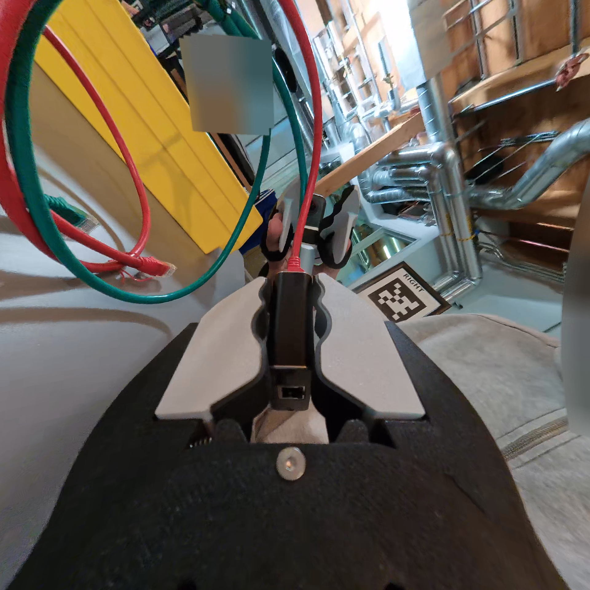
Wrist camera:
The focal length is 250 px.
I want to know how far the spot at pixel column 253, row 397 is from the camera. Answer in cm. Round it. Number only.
7
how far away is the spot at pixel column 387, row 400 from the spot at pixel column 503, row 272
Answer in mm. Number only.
3803
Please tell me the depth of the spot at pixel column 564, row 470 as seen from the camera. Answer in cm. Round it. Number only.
20
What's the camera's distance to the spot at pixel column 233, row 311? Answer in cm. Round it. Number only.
10
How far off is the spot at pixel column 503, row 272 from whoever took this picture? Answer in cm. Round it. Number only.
295
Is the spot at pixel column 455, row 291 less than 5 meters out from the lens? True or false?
True
